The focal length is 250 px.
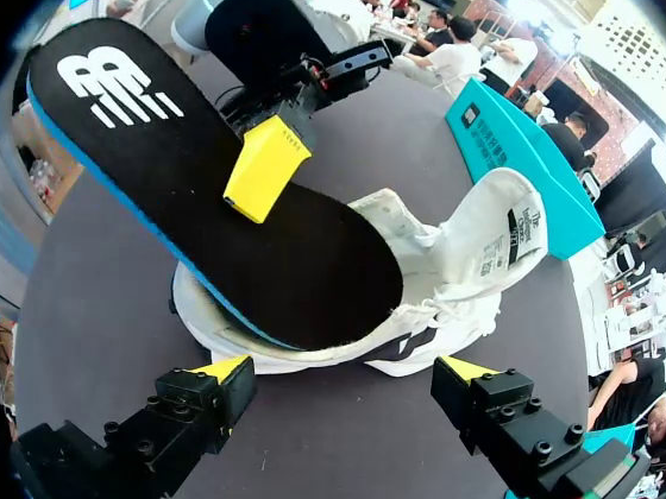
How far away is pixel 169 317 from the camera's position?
0.582 ft

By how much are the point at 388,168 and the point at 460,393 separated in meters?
0.324

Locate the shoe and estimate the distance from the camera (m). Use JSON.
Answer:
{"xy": [459, 263], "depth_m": 0.144}

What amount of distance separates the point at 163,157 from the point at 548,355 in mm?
486

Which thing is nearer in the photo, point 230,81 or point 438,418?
point 438,418

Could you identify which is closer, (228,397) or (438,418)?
(228,397)

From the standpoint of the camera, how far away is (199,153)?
0.259 ft

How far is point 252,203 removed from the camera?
9.4 centimetres

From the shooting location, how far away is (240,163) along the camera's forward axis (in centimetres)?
9.1

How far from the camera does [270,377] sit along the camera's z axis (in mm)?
179

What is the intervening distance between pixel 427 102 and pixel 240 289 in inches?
26.86

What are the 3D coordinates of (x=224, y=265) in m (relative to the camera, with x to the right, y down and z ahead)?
(-0.040, 0.005, 0.085)

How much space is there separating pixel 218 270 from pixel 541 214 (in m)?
0.147

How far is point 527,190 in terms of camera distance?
100 mm

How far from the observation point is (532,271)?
1.105 feet

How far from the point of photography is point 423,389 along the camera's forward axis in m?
0.202

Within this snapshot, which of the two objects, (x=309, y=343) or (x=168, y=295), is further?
(x=168, y=295)

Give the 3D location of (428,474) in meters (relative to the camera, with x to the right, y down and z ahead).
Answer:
(0.091, 0.217, 0.155)
